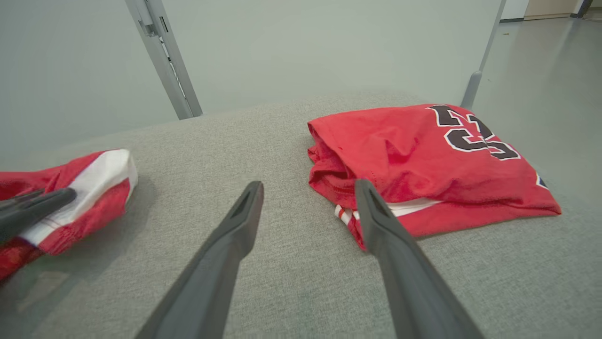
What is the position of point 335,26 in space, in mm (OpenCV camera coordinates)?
(98, -396, 631)

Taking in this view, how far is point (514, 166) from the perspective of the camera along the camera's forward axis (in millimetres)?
201

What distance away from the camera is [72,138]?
0.65 m

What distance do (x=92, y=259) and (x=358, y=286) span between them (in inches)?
8.35

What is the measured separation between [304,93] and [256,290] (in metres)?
0.66

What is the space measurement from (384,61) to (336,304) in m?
0.75

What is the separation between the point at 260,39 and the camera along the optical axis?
2.019ft

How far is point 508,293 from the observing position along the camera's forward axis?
5.73 inches

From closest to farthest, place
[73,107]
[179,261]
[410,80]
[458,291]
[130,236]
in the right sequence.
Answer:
1. [458,291]
2. [179,261]
3. [130,236]
4. [73,107]
5. [410,80]

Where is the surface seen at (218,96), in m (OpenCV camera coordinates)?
(-0.240, -0.216, 0.684)

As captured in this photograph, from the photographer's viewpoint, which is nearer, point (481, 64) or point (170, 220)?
point (170, 220)

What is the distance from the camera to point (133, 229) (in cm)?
20.5

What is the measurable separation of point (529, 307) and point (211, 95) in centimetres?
74.0

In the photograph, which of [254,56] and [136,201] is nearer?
[136,201]

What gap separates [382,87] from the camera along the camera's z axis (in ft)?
1.51

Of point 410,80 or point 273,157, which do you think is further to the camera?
point 410,80

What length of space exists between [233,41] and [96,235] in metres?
0.57

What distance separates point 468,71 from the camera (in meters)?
0.80

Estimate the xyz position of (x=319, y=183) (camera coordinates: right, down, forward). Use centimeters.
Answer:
(1.9, 1.4, 22.4)

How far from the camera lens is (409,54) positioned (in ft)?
2.37

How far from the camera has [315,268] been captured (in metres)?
0.17

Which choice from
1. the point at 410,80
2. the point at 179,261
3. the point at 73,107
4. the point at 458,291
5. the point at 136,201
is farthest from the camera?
the point at 410,80

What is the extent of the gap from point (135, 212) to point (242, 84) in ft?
1.77
